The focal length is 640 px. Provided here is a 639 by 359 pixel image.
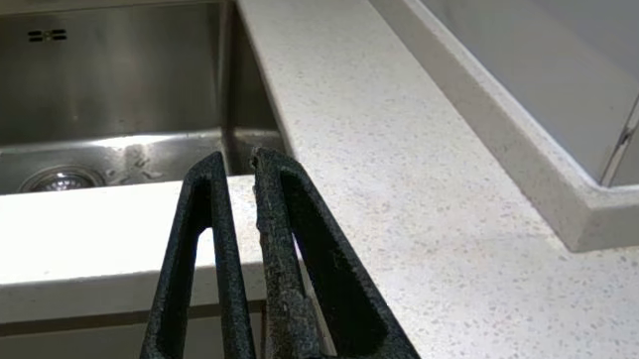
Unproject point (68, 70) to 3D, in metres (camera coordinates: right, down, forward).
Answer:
(-0.335, -0.145, 0.808)

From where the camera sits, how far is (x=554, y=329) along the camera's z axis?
1.348ft

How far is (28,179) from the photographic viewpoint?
0.809 metres

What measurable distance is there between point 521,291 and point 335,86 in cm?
27.3

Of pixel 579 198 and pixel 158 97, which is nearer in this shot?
pixel 579 198

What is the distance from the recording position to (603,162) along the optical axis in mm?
453

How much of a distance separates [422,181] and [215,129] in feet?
1.514

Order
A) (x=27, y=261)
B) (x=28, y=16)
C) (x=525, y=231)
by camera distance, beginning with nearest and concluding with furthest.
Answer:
(x=27, y=261)
(x=525, y=231)
(x=28, y=16)

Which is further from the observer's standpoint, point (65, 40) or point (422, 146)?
point (65, 40)

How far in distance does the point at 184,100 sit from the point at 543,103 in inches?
20.15

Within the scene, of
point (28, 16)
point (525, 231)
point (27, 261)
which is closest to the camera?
point (27, 261)

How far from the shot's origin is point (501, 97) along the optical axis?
1.800ft

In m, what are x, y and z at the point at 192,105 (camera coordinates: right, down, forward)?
(-0.181, -0.104, 0.884)

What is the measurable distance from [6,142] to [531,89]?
682mm

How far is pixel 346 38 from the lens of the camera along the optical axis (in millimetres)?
713

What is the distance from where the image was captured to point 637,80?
1.375ft

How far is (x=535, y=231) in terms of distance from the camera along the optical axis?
0.481 meters

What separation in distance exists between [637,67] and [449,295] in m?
0.174

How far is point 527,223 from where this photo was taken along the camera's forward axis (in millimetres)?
488

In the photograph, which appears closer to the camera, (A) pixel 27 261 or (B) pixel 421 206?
(A) pixel 27 261

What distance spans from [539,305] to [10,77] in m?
0.690

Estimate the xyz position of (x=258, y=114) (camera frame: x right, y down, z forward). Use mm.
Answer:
(-69, -69, 684)

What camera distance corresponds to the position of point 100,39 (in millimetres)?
794
